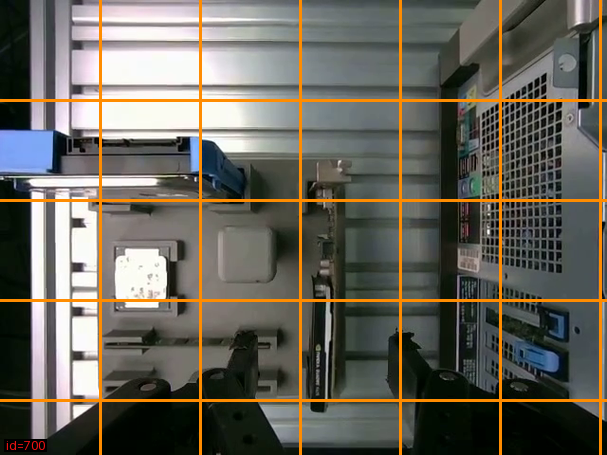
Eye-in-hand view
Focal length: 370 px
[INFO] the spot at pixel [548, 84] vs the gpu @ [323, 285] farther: The gpu @ [323, 285]
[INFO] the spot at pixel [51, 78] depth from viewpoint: 33.5cm
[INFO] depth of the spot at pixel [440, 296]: 32.0cm
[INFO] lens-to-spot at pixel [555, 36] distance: 19.4cm
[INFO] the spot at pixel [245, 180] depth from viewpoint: 29.0cm
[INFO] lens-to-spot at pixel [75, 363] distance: 33.5cm
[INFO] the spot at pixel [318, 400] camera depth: 25.8cm
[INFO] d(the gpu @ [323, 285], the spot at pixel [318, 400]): 8.0cm
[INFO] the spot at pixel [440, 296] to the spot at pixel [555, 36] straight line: 20.3cm
